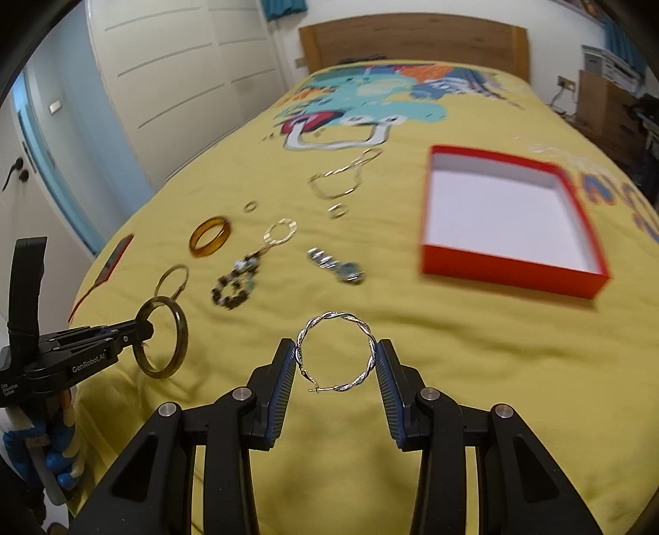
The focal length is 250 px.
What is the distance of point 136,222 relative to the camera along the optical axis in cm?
54.0

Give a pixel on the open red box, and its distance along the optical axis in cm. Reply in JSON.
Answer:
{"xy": [511, 264], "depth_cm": 17.3}

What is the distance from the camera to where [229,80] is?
1052 millimetres

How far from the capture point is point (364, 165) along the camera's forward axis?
368 mm

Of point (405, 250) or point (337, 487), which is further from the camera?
point (405, 250)

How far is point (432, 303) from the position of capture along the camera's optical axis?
20.4cm

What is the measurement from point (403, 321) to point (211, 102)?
1.478 meters

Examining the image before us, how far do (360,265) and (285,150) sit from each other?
38.0cm

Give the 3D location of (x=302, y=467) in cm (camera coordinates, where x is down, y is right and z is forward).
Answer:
(13.3, -2.3, 14.4)

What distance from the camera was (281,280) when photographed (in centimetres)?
26.7

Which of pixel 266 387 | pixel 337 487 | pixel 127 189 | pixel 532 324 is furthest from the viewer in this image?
pixel 127 189

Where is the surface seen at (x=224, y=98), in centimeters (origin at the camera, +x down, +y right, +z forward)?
(-106.0, -64.3, 108.0)

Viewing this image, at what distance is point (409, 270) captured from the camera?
234 mm

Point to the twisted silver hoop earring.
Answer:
(330, 319)

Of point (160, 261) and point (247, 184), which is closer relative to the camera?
point (160, 261)

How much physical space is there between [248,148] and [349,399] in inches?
25.86

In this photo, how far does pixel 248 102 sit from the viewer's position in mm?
1269

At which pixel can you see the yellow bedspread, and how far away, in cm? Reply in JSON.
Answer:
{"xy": [453, 350], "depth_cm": 17.6}

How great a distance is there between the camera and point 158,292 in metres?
0.305

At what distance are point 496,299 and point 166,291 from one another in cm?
39.6
